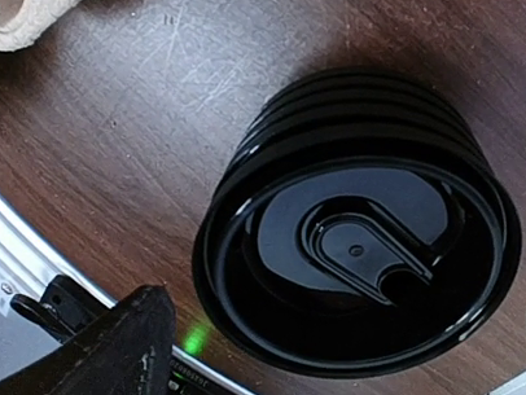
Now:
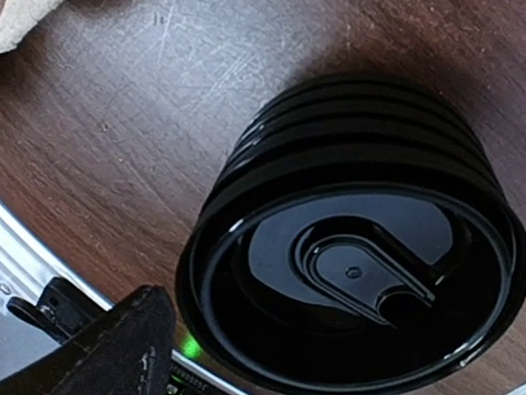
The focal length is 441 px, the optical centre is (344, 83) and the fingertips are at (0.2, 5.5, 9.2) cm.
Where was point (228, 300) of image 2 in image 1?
[240, 276]
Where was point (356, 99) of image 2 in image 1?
[358, 88]
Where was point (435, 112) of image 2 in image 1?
[429, 100]
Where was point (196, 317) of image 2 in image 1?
[209, 295]
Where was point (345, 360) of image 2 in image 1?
[349, 338]
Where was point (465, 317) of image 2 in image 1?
[461, 294]
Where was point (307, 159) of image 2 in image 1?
[317, 138]
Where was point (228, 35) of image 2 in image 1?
[235, 34]
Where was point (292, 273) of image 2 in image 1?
[298, 253]
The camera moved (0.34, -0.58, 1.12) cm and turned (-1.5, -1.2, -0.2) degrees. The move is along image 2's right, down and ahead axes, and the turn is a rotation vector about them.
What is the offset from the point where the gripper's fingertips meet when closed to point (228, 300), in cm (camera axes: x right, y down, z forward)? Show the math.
Same point in image 1: (240, 276)
Lens distortion: too large to triangulate
Depth ≈ 10.5 cm
Right of the camera ≈ -3.1 cm
Down from the camera ≈ 5.8 cm
Offset = (right, down, depth) - fingertips = (-3.1, 5.8, 10.5) - (0.2, 5.5, 9.2) = (-3.3, 0.3, 1.3) cm
Would the fingertips close on that exact spot? maybe
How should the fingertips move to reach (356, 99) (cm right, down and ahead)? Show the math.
Same point in image 1: (358, 88)
Lens distortion: small
Without the rotation = (358, 88) rotated by (1.5, 1.2, 0.2) degrees = (367, 77)
Shift in y = 77 - 99 = -22 px
Pixels from centre = 77 - 83 = -6 px
Depth = (focal length × move down - pixels from centre × move ahead) / shift = (441 × (-0.58) - (-6) × 1.12) / (-22) = (-255.78 - (-6.72)) / (-22) = -249.06 / (-22) = 11.3 cm
Right of the camera = (x - centre x) × depth / focal length = (356 - 344) × 11.3 / 441 = 0.3 cm
Down from the camera = (y - centre y) × depth / focal length = (99 - 83) × 11.3 / 441 = 0.4 cm
Offset = (right, down, depth) - fingertips = (0.3, 0.4, 11.3) - (0.2, 5.5, 9.2) = (0.1, -5.1, 2.1) cm
Would the fingertips close on that exact spot? no
